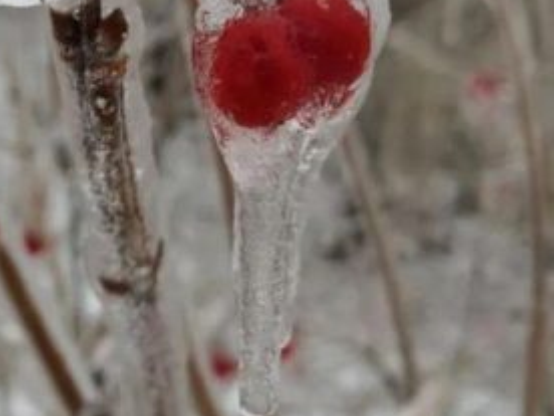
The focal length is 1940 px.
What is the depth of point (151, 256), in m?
0.179
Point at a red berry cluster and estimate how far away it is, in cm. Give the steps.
Pixel: (288, 55)
Opposite edges: (207, 97), (366, 15)
Apparent size = sqrt((366 - 207)^2 + (97 - 15)^2) = 179 px
Physical size: about 1.3 cm
Depth = focal length * physical size / apparent size = 1940 * 1.3 / 179 = 14.1 cm
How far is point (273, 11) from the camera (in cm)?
14.0
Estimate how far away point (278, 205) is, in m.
0.153
